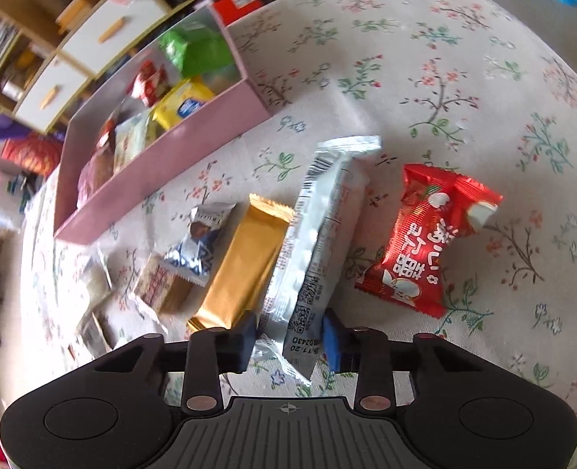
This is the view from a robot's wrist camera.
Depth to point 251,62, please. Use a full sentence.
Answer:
Relative to the camera, point 251,62 sits at a depth of 25.9 centimetres.
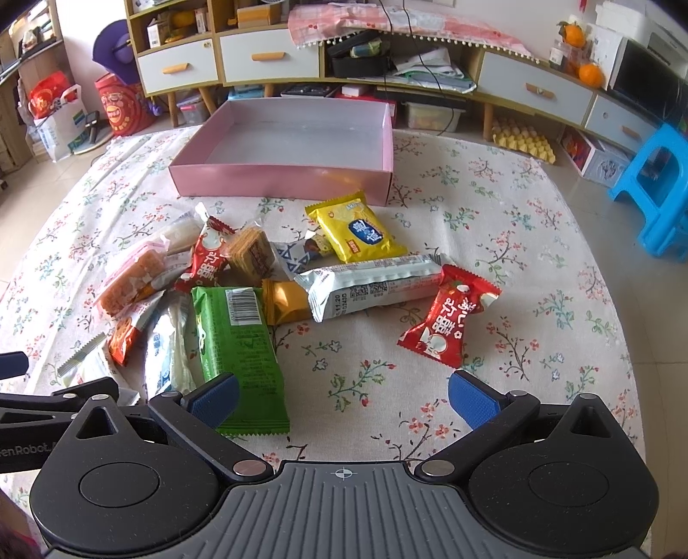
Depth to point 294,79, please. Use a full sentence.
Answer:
Relative to the camera, point 294,79 sits at a depth of 95.1 centimetres.
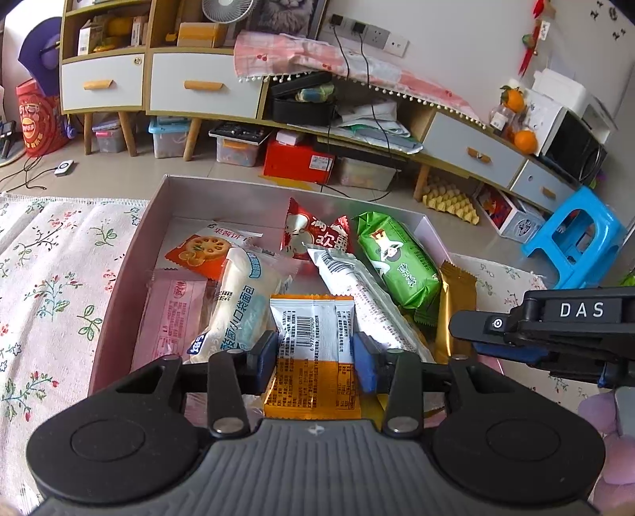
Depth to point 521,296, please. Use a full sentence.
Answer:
Relative to the camera, point 521,296 sits at a depth of 32.1 centimetres.
